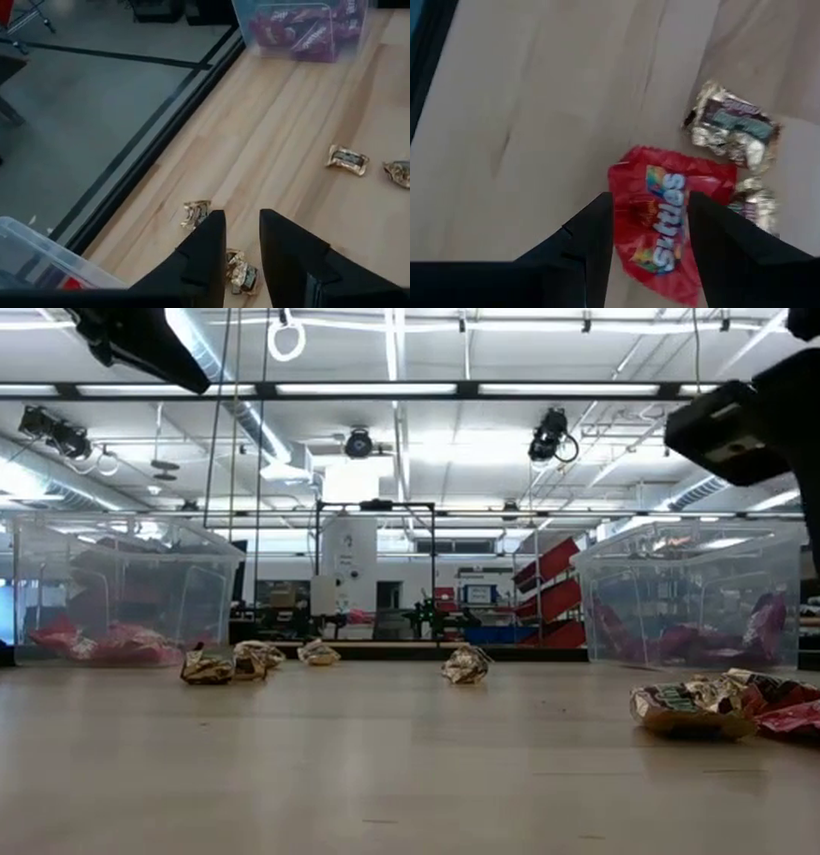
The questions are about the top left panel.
In the end effector's frame, what's the up/down move from the current aim to the gold candy at (239, 274)? A rough figure will do. Don't use digits.
Down by one hundred sixty-eight millimetres.
How far must I push the gripper forward so the fingertips line up with the gold candy at (239, 274)? A rough figure will do. Don't use digits.
One hundred eighty-one millimetres.
what's the side-to-side gap from the fingers to the gold candy at (239, 274)
A rough figure will do. Don't use digits.
Right by twenty-one millimetres.
